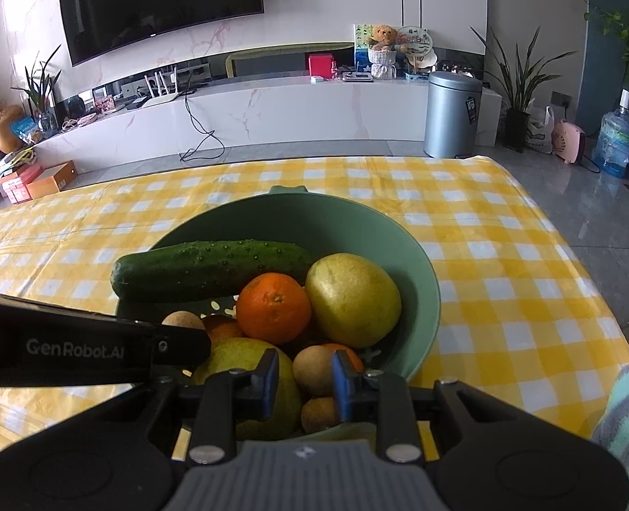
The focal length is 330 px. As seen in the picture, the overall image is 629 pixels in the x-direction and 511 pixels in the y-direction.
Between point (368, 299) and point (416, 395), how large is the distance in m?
0.110

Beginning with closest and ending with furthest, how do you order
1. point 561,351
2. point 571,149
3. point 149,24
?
point 561,351 < point 149,24 < point 571,149

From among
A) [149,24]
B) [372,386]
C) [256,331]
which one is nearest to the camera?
[372,386]

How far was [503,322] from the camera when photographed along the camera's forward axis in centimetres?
25.0

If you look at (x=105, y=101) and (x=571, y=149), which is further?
(x=105, y=101)

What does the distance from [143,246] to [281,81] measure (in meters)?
1.471

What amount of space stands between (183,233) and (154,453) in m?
0.213

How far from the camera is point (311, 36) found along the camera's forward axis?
150.4 cm

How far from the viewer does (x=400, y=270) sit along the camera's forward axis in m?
0.223

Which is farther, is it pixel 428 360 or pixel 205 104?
pixel 205 104

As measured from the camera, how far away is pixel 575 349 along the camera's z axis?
0.218 meters

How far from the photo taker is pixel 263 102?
4.975ft

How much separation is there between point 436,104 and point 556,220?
2.313ft

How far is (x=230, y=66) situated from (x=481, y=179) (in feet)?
5.444

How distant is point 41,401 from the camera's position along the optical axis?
20.2 centimetres

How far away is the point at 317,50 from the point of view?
1560 millimetres

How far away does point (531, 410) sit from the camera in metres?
0.185

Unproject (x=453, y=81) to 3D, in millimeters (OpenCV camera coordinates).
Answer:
(591, -748, 1198)

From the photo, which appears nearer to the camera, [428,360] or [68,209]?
[428,360]

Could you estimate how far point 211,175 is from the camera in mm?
487

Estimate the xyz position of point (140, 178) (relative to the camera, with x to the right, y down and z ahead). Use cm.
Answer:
(-29.9, -13.8, 51.5)

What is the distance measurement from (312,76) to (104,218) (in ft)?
4.781

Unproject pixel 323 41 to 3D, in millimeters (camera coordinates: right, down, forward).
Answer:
(54, -1139, 1522)
